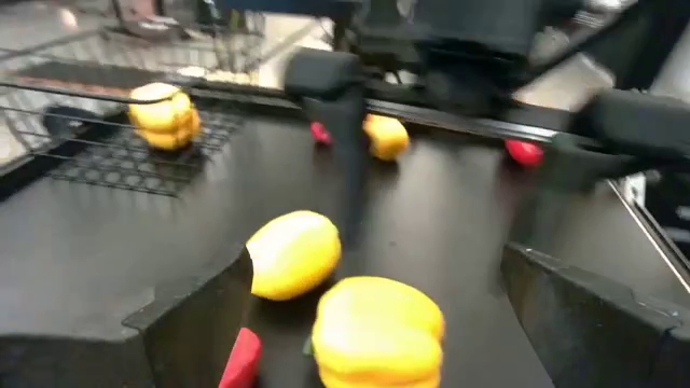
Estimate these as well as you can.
Say how much deeper the surface at <191, 96> sits than the surface at <328, 164>. I need it in centimetres. Roughly is fine.
Answer:
About 15 centimeters.
How far does the camera sit from the surface at <606, 195>? I need it in centimetres. Roughly is fine.
Answer:
About 44 centimeters.
what depth is the surface at <216, 358> at
I need it in centimetres. Roughly is fine.
Answer:
About 8 centimeters.
How far is the surface at <264, 209> from me, looking through this camera? I need it in centimetres. Roughly is fine.
Answer:
About 38 centimeters.
